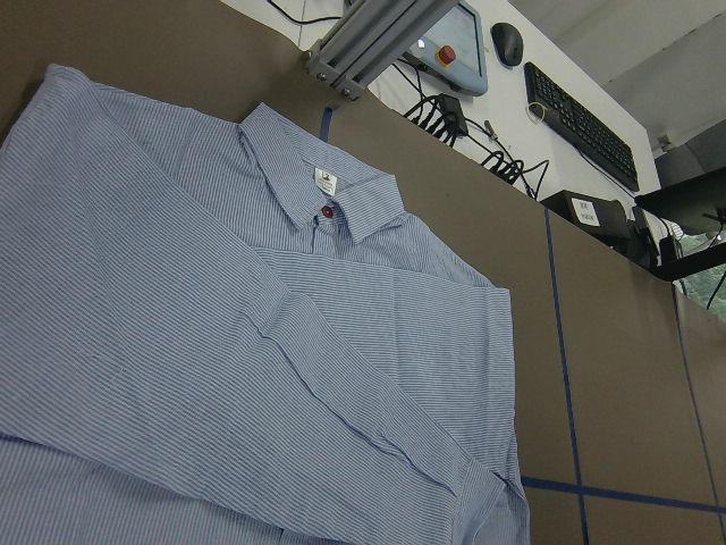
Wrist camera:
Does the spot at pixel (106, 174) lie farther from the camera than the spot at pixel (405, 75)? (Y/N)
N
